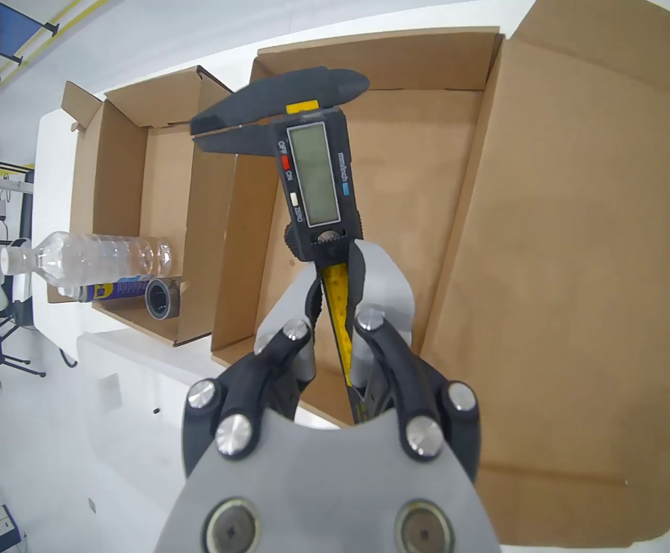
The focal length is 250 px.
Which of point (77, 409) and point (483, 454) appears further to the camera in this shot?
point (77, 409)

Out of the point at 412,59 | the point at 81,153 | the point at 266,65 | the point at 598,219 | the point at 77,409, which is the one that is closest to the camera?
the point at 598,219

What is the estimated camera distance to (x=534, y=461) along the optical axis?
178 mm

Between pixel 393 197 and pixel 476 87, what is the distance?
0.383 ft

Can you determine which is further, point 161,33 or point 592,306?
point 161,33

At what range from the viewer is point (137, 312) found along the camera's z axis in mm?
357

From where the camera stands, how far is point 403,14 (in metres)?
0.240

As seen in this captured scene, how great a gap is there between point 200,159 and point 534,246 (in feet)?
1.070

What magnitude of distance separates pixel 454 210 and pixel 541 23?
0.139 meters

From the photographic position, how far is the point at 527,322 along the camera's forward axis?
0.558 feet

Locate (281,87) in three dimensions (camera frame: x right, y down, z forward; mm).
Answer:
(-21, -72, 97)

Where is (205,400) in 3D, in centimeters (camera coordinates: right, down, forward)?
(-3.6, 3.7, 6.9)

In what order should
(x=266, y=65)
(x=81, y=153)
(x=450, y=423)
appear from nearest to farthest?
1. (x=450, y=423)
2. (x=266, y=65)
3. (x=81, y=153)

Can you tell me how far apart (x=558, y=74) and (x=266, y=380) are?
245 mm

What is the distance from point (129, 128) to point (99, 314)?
1.219 feet

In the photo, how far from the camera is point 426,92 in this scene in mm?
233

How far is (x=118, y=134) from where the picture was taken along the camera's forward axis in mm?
364

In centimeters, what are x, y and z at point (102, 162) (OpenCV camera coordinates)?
(-35.5, -15.9, 35.6)

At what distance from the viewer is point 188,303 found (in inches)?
11.75

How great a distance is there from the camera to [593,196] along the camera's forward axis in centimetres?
15.8

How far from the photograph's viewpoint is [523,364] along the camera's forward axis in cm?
17.3

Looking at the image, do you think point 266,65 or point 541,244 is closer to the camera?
point 541,244

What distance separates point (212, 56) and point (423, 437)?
0.477 m
